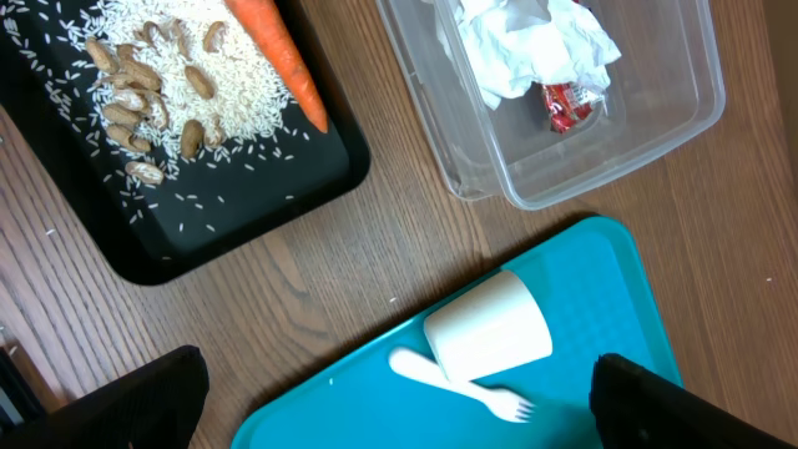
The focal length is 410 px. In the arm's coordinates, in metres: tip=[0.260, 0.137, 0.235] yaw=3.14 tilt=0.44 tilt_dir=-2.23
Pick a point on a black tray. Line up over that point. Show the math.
Black tray: pixel (151, 251)
Going straight down, the gripper lands at: (314, 234)
Offset right in the image ≈ -0.120 m
Offset up in the image ≈ -0.009 m
Image right, in the arm's axes = (cos(yaw), sin(yaw)) = (cos(3.14), sin(3.14)) = (-1.000, 0.002)
Image up, in the arm's axes = (-sin(yaw), cos(yaw)) = (-0.002, -1.000)
Move = offset right × image right + offset up × image up = -0.120 × (-1.000, 0.002) + (-0.009) × (-0.002, -1.000) = (0.120, 0.009) m
Goal = tip + move = (0.260, 0.137) + (0.120, 0.009) = (0.380, 0.146) m
Length of the move = √(0.120² + 0.009²) = 0.120 m
Lined up before the move (within 0.02 m)? 0.120 ≥ 0.02, so no
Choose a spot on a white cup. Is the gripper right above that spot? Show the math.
White cup: pixel (486, 331)
Going straight down, the gripper lands at: (314, 234)
Offset right in the image ≈ 0.127 m
Offset up in the image ≈ -0.073 m
Image right, in the arm's axes = (cos(yaw), sin(yaw)) = (cos(3.14), sin(3.14)) = (-1.000, 0.002)
Image up, in the arm's axes = (-sin(yaw), cos(yaw)) = (-0.002, -1.000)
Move = offset right × image right + offset up × image up = 0.127 × (-1.000, 0.002) + (-0.073) × (-0.002, -1.000) = (-0.127, 0.073) m
Goal = tip + move = (0.260, 0.137) + (-0.127, 0.073) = (0.133, 0.210) m
Length of the move = √((-0.127)² + 0.073²) = 0.146 m
Lined up (within 0.02 m)? 0.146 ≥ 0.02, so no
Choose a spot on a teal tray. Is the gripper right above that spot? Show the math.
Teal tray: pixel (358, 407)
Going straight down, the gripper lands at: (314, 234)
Offset right in the image ≈ 0.035 m
Offset up in the image ≈ -0.154 m
Image right, in the arm's axes = (cos(yaw), sin(yaw)) = (cos(3.14), sin(3.14)) = (-1.000, 0.002)
Image up, in the arm's axes = (-sin(yaw), cos(yaw)) = (-0.002, -1.000)
Move = offset right × image right + offset up × image up = 0.035 × (-1.000, 0.002) + (-0.154) × (-0.002, -1.000) = (-0.035, 0.154) m
Goal = tip + move = (0.260, 0.137) + (-0.035, 0.154) = (0.225, 0.291) m
Length of the move = √((-0.035)² + 0.154²) = 0.158 m
Lined up (within 0.02 m)? 0.158 ≥ 0.02, so no
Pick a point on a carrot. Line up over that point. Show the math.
Carrot: pixel (287, 60)
Going straight down, the gripper lands at: (314, 234)
Offset right in the image ≈ -0.020 m
Offset up in the image ≈ 0.128 m
Image right, in the arm's axes = (cos(yaw), sin(yaw)) = (cos(3.14), sin(3.14)) = (-1.000, 0.002)
Image up, in the arm's axes = (-sin(yaw), cos(yaw)) = (-0.002, -1.000)
Move = offset right × image right + offset up × image up = -0.020 × (-1.000, 0.002) + 0.128 × (-0.002, -1.000) = (0.020, -0.128) m
Goal = tip + move = (0.260, 0.137) + (0.020, -0.128) = (0.280, 0.009) m
Length of the move = √(0.020² + (-0.128)²) = 0.130 m
Lined up before the move (within 0.02 m)? 0.130 ≥ 0.02, so no
